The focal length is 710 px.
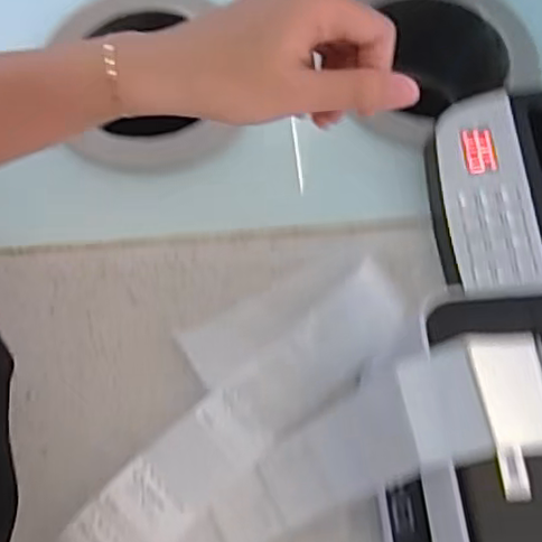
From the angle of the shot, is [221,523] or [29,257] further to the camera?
[29,257]

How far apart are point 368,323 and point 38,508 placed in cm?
20.3

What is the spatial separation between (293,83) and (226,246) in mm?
160

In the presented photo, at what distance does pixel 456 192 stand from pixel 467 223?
0.074ft

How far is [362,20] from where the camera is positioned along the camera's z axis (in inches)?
11.77

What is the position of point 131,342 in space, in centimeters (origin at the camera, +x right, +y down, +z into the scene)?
(-8.4, 4.1, 42.2)

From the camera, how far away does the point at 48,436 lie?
39.7 cm

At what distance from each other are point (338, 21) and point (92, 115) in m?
0.119

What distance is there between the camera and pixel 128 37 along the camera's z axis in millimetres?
305

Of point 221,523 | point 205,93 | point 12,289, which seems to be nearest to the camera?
point 205,93

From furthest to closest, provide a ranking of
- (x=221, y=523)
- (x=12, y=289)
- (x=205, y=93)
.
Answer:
(x=12, y=289) → (x=221, y=523) → (x=205, y=93)

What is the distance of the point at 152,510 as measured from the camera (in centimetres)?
34.6

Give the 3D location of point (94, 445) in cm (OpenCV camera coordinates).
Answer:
(-10.0, 9.6, 39.9)

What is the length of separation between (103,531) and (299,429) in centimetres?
11.1

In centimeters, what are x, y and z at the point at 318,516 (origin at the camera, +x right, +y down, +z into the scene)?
(2.4, 12.7, 38.6)

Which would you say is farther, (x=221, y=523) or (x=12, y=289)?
(x=12, y=289)

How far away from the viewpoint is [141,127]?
1.504 ft

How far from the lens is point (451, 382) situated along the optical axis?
291mm

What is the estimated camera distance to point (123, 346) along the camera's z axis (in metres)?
0.421

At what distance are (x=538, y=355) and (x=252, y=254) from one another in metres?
0.192

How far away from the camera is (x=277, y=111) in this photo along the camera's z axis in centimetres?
31.1

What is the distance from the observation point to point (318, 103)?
0.309 metres

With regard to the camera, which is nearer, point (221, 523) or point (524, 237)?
point (221, 523)
